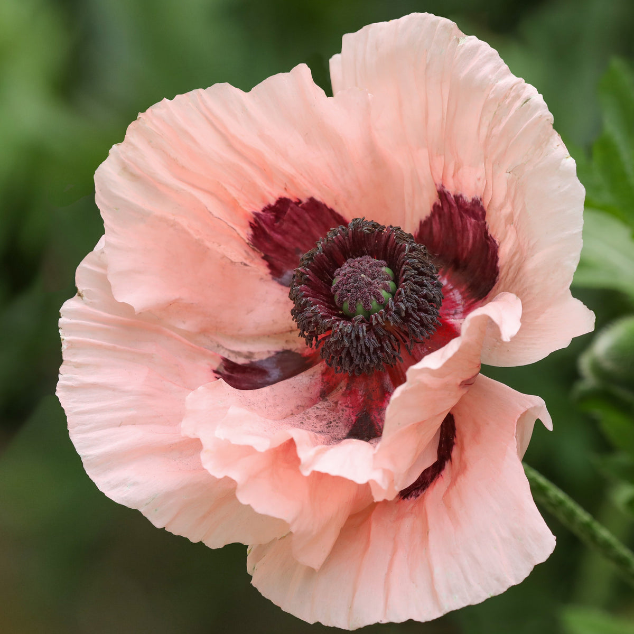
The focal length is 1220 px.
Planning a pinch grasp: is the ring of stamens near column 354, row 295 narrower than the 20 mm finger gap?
no
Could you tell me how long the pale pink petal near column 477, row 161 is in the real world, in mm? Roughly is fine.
75
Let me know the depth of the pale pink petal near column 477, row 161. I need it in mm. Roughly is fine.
257
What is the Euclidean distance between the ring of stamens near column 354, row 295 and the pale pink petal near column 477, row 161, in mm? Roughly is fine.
42
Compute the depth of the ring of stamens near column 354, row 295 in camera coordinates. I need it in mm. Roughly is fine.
274
